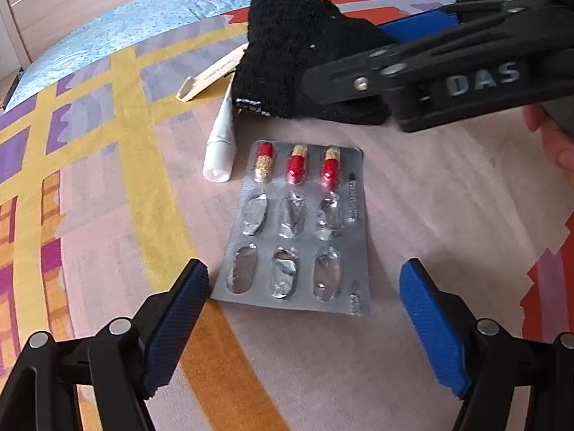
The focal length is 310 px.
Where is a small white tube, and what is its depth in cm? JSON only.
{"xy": [220, 147], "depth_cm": 14.9}
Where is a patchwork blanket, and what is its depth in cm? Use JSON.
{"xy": [104, 122], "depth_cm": 18.5}
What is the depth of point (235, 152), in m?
0.157
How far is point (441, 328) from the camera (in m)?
0.075
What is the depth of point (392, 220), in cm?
13.9
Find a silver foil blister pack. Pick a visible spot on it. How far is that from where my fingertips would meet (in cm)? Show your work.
Where the fingertips would meet: pixel (304, 265), depth ≈ 13.1 cm
Silver foil blister pack: pixel (297, 233), depth ≈ 13.6 cm
Forward = object depth - fingertip depth = 13.6 - 13.1 = 0.5 cm
Right of the fingertips ≈ -0.3 cm
Down from the fingertips ≈ -1.3 cm
Straight-line distance = sqrt(forward^2 + right^2 + down^2) = sqrt(0.5^2 + (-0.3)^2 + (-1.3)^2) = 1.4 cm
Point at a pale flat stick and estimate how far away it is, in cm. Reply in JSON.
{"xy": [210, 76], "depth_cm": 18.5}
